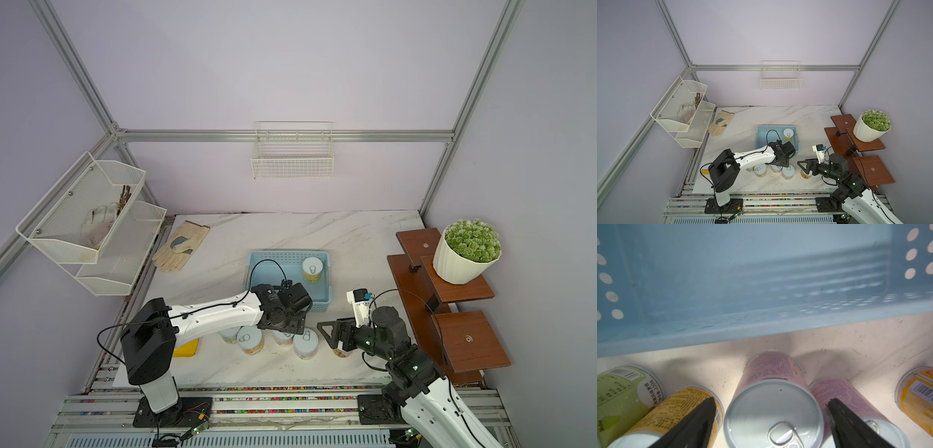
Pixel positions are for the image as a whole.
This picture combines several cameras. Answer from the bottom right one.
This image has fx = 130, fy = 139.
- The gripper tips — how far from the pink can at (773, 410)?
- ~0.3 centimetres
